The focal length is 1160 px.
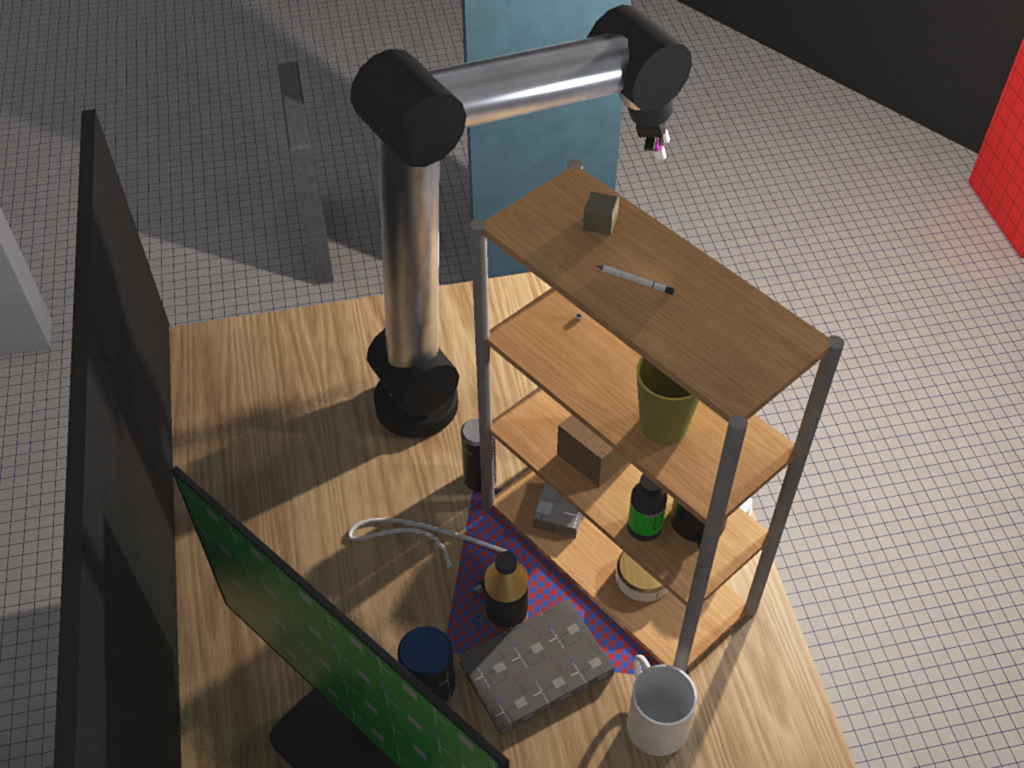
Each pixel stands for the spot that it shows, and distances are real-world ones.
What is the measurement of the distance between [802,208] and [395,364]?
204.1cm

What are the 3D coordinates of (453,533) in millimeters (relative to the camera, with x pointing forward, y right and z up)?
(1794, -90, -230)

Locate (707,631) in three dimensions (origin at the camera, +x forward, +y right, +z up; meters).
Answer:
(1.681, 0.282, -0.357)

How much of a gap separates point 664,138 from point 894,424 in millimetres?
1425

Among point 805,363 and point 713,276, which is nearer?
point 805,363

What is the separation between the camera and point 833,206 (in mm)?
3510

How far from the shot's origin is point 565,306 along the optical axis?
1556mm

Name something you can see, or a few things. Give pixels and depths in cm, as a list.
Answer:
- can (429, 659): 154.9 cm
- bottle (506, 592): 160.9 cm

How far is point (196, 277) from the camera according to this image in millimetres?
3333

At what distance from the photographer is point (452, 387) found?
188.2 cm

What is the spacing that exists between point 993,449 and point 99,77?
3.041m

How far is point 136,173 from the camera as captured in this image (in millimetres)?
3621

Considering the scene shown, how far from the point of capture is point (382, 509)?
1831 millimetres

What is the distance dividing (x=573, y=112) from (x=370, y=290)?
817 millimetres

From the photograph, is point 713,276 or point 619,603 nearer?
point 713,276

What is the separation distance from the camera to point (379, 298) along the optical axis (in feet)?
6.956

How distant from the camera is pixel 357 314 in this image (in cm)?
209.5
